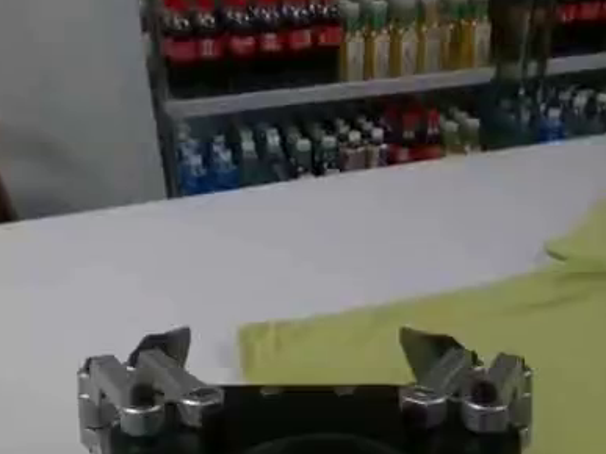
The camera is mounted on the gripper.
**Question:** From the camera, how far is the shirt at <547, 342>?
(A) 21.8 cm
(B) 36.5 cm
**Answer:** (B) 36.5 cm

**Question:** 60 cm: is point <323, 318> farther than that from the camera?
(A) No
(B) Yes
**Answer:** (A) No

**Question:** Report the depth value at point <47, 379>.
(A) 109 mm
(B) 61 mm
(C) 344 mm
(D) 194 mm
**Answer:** (C) 344 mm

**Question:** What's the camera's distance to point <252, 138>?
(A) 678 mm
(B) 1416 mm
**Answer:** (B) 1416 mm

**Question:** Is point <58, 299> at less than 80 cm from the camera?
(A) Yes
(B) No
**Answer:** (A) Yes

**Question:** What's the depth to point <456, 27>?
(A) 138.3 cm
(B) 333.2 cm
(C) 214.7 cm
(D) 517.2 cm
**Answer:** (A) 138.3 cm

